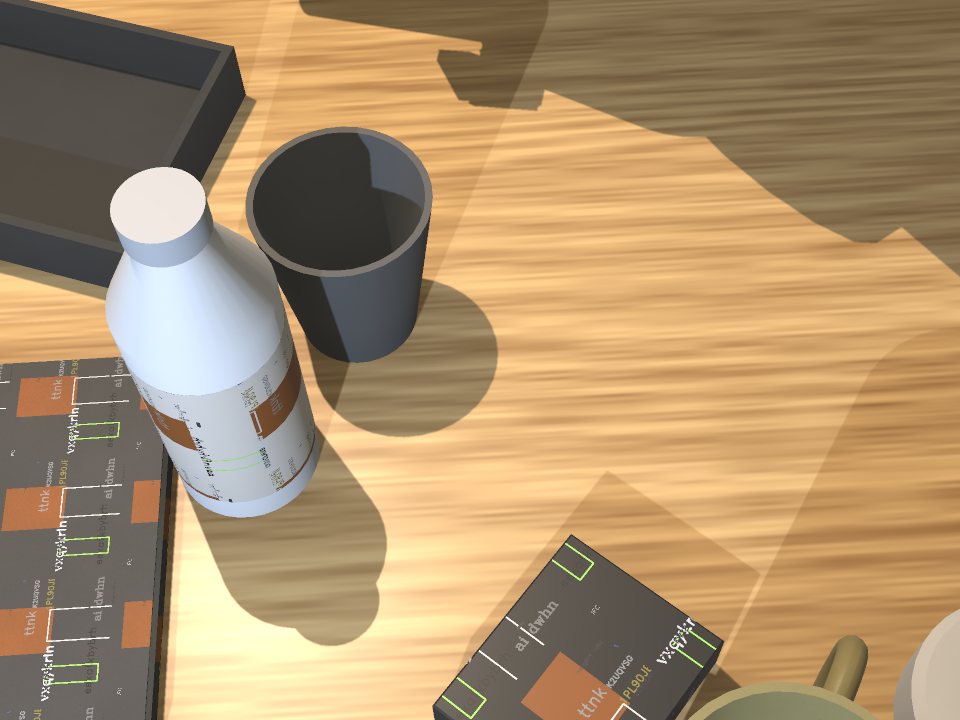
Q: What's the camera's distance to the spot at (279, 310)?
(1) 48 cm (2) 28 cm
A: 1
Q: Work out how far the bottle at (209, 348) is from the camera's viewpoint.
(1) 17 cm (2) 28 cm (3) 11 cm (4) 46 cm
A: 4
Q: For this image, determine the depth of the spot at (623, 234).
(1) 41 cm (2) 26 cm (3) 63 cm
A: 3
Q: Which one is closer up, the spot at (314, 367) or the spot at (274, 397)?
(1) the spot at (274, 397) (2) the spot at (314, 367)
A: 1
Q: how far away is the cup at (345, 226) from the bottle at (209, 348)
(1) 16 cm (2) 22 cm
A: 1
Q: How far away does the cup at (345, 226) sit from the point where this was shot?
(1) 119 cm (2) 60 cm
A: 2
